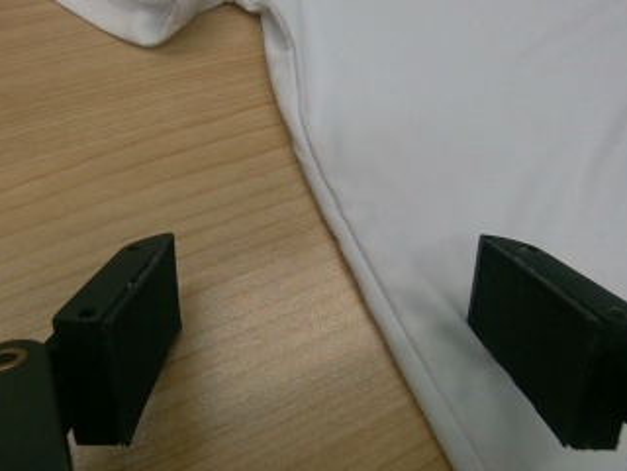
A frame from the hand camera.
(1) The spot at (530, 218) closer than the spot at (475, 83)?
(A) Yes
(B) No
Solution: A
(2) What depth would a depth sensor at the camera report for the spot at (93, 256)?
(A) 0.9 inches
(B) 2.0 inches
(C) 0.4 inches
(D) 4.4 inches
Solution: D
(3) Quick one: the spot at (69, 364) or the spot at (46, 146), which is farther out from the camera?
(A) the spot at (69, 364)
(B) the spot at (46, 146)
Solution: B
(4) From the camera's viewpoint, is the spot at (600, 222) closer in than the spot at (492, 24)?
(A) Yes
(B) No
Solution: A
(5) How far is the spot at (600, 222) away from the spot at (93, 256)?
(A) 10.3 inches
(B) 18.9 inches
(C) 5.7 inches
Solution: C
